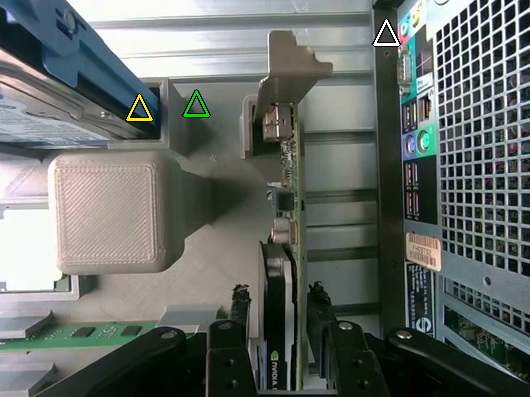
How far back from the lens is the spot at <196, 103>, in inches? approximately 8.5 inches
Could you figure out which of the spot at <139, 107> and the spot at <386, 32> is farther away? the spot at <386, 32>
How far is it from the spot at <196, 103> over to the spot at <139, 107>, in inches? approximately 2.8 inches
